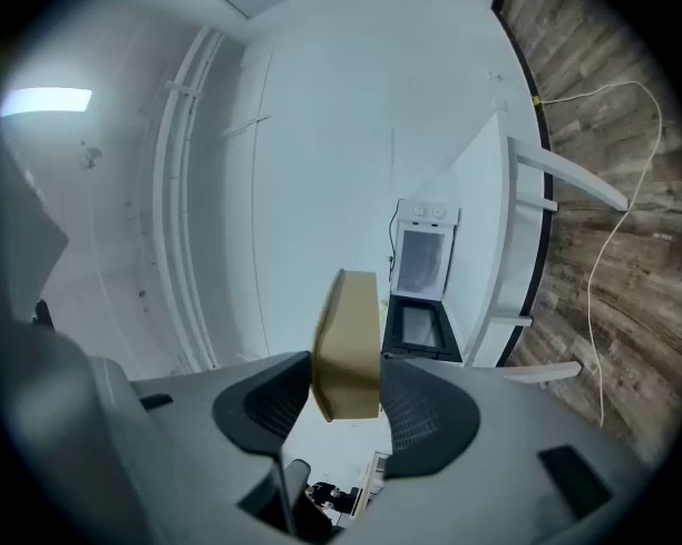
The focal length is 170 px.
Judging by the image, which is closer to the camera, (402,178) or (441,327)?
(441,327)

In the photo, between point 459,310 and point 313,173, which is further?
point 313,173

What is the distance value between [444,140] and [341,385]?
1251 millimetres

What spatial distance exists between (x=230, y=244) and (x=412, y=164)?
5.987ft

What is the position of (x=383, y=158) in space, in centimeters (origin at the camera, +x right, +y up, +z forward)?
(26.8, 71.5, 91.8)

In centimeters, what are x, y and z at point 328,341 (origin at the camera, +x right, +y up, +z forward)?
(-0.9, -4.9, 11.5)

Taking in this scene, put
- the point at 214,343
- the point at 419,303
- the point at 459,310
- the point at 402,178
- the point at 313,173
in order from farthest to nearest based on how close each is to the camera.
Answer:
the point at 214,343 > the point at 313,173 > the point at 402,178 > the point at 419,303 > the point at 459,310

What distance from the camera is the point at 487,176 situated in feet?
1.215

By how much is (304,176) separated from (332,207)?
334mm

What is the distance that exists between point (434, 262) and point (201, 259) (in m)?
2.337

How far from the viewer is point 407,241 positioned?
760 mm

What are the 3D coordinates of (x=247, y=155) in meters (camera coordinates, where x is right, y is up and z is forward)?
(-0.867, 1.078, 1.253)

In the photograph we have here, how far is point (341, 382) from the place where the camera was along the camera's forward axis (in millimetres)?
106

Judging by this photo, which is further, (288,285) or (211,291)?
(211,291)

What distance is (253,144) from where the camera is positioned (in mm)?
1205

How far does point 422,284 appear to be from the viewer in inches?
31.79

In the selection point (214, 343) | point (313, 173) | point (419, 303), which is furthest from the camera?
point (214, 343)

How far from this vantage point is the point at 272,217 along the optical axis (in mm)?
1323

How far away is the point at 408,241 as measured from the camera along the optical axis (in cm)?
75.9

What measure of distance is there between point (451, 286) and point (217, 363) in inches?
107.30

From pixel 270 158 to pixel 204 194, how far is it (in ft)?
3.774

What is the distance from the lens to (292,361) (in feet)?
0.302

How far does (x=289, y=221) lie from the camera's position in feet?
4.175
